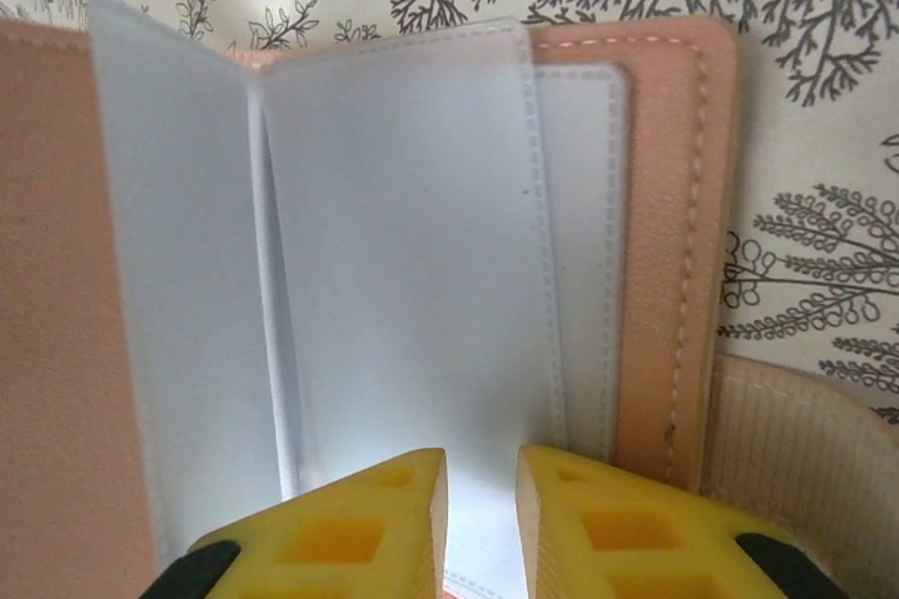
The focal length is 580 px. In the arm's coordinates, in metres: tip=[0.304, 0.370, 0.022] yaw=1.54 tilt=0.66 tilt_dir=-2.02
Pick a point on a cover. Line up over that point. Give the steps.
Cover: at (686, 240)
Going straight down, the gripper lands at: (505, 459)
Gap right in the image ≈ 0.029 m
Gap up in the image ≈ 0.039 m
Image right, in the arm's axes = (cos(yaw), sin(yaw)) = (cos(1.54), sin(1.54)) = (0.031, 1.000)
Image up, in the arm's axes = (-sin(yaw), cos(yaw)) = (-1.000, 0.031)
Move = gap right × image right + gap up × image up = 0.029 × (0.031, 1.000) + 0.039 × (-1.000, 0.031) = (-0.038, 0.030) m
Target = tip + move = (0.304, 0.370) + (-0.038, 0.030) = (0.266, 0.400) m
Distance to move = √((-0.038)² + 0.030²) = 0.048 m
Already lined up (within 0.02 m)? 0.048 ≥ 0.02, so no
